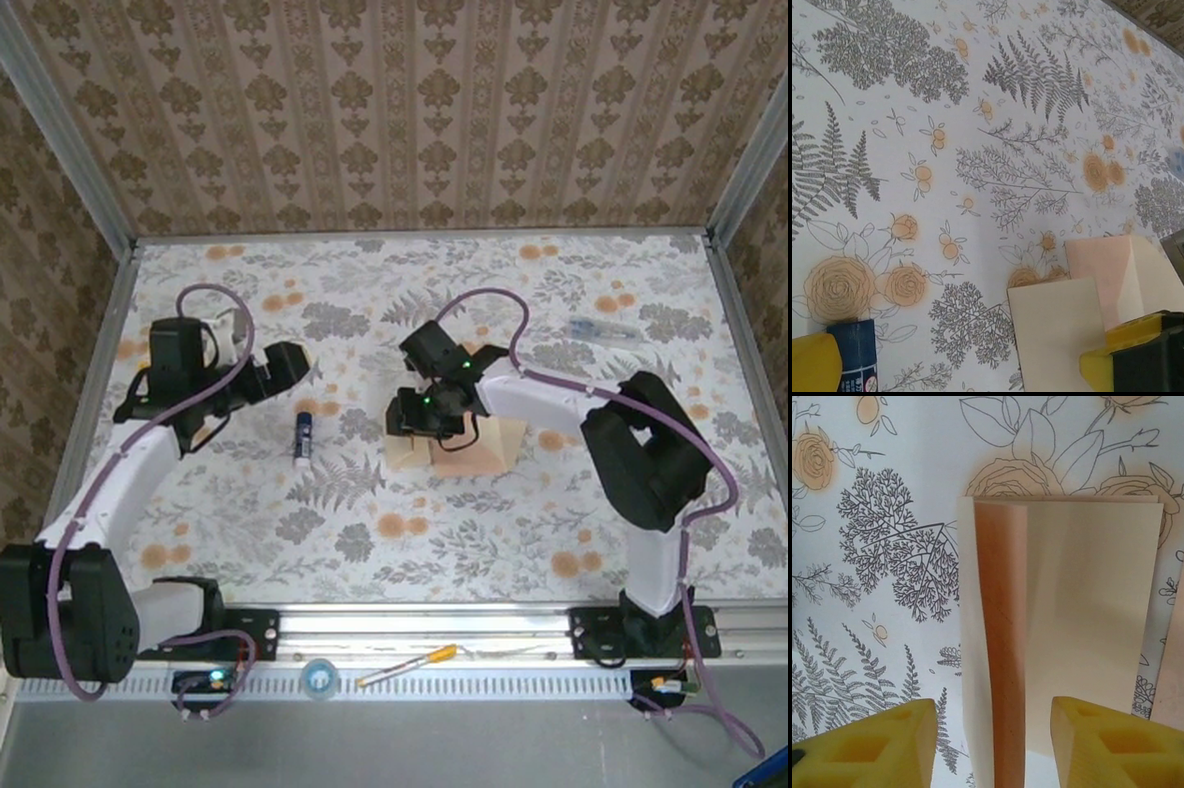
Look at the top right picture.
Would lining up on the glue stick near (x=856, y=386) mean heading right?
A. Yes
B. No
B. No
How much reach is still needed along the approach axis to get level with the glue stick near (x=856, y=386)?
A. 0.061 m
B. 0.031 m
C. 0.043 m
A. 0.061 m
